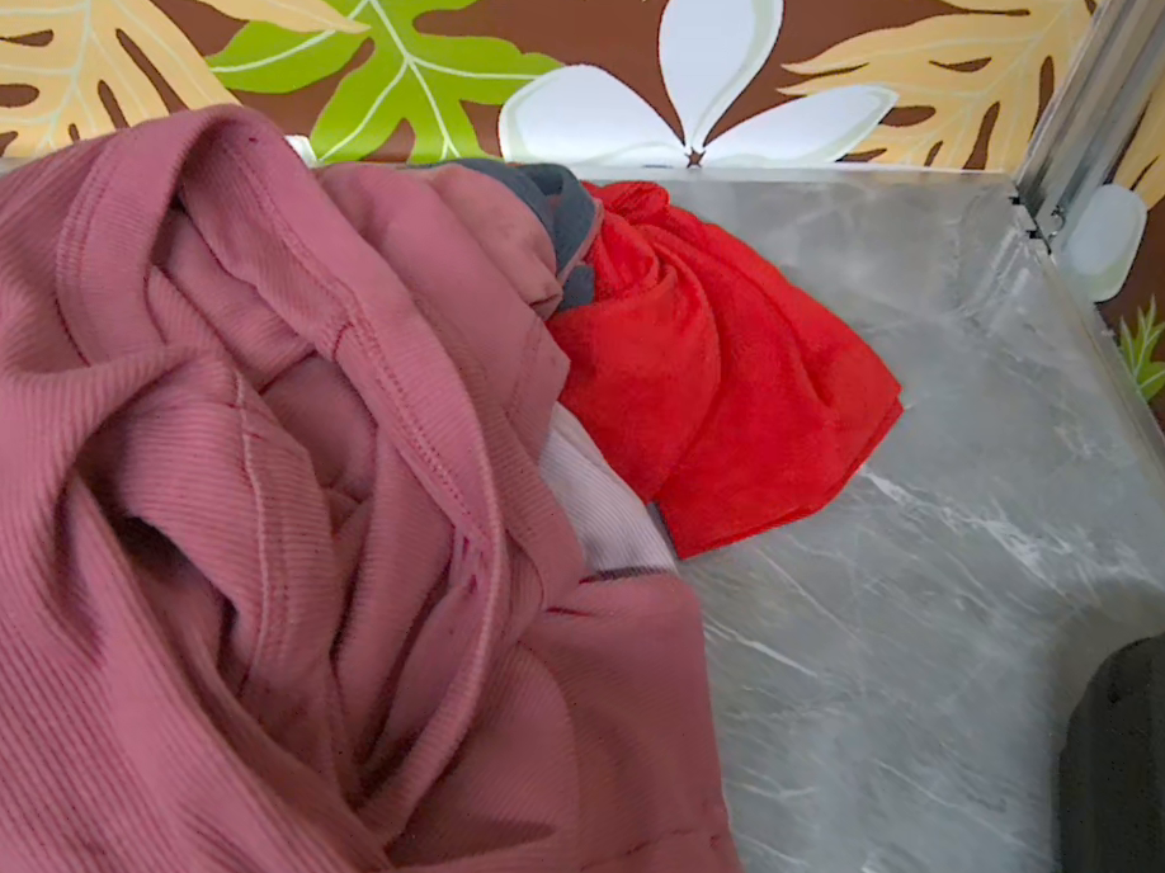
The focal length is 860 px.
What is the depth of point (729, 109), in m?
0.497
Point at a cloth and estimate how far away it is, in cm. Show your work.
Location: (730, 395)
Endpoints: (594, 303), (833, 496)
Apparent size = √((833 - 594)² + (496 - 303)²) = 307 px
True size ≈ 12.5 cm
Depth = focal length × true size / apparent size = 860 × 12.5 / 307 = 35.0 cm
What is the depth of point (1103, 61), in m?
0.464
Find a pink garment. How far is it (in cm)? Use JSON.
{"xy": [213, 680], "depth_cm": 15.6}
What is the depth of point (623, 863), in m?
0.222
